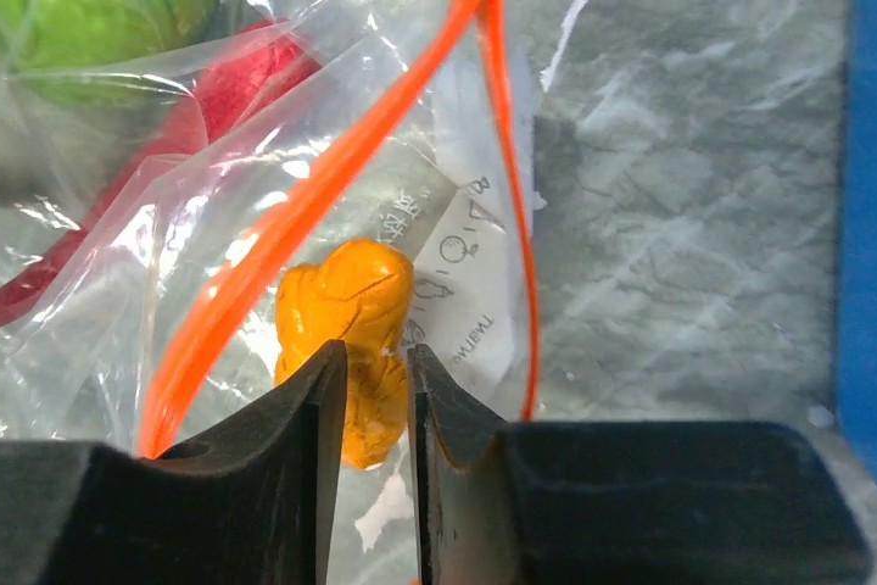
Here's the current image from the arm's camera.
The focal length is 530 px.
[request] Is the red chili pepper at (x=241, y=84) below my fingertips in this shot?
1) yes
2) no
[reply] 2
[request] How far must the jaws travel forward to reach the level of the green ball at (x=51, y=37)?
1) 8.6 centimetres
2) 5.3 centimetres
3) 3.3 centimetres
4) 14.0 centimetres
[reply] 2
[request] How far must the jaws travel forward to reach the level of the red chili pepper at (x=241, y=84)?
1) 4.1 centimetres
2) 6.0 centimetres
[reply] 2
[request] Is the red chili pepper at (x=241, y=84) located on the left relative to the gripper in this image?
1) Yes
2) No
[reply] 1
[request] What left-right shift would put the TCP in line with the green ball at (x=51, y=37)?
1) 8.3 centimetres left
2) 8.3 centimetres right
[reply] 1
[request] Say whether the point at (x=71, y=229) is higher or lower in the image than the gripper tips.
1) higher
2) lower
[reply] 1
